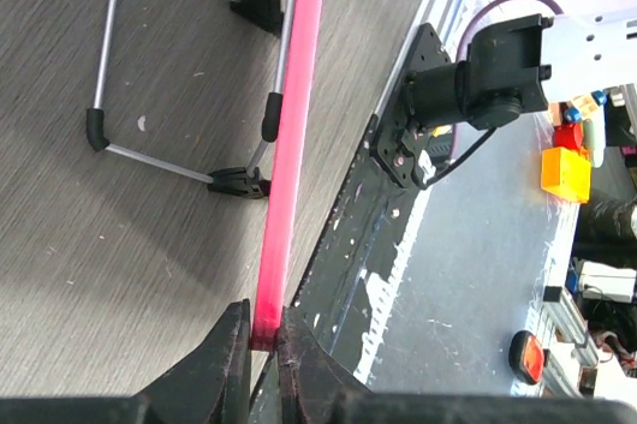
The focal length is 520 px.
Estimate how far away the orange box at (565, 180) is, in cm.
87.4
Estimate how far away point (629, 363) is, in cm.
332.4
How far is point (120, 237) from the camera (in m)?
0.339
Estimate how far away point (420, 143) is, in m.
0.576
